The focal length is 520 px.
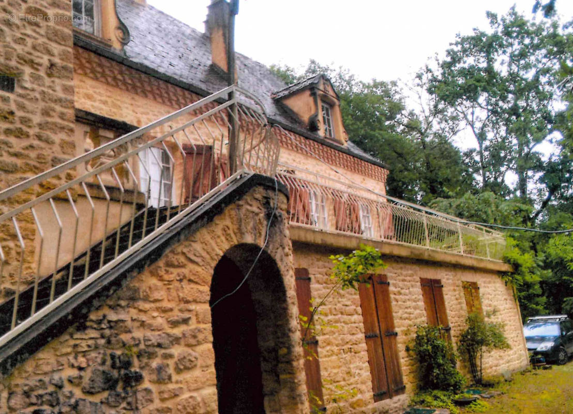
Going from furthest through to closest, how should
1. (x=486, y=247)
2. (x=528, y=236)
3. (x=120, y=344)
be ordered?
(x=528, y=236) > (x=486, y=247) > (x=120, y=344)

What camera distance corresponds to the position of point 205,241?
403 cm

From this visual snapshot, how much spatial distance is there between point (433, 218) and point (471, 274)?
233 centimetres

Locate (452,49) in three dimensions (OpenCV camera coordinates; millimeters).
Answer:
(8734, -8272, 27125)

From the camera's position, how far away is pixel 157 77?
9.55 m

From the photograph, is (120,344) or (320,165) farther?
(320,165)

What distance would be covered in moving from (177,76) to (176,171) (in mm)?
2055

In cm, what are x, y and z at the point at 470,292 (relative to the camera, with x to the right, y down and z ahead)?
(441, 203, 1235)

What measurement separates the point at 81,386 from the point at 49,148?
108 inches

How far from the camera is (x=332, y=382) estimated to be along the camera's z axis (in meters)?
7.12

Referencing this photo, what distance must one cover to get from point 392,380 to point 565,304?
18.4 meters

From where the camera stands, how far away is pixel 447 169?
25.1m

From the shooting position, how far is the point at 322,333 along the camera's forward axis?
7207mm

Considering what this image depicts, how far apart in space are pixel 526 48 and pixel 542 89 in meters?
2.22

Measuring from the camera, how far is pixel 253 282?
4.96m

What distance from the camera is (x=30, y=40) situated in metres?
5.03

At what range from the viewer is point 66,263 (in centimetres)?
439

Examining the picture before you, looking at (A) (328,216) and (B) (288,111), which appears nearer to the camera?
(A) (328,216)

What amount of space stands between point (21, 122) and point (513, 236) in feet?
60.2

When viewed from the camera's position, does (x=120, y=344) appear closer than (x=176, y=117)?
Yes

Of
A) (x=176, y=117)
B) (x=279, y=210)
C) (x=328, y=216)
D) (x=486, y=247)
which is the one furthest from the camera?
(x=486, y=247)

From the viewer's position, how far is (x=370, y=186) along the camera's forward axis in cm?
1596

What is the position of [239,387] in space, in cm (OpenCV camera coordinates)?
(-47, 182, 520)
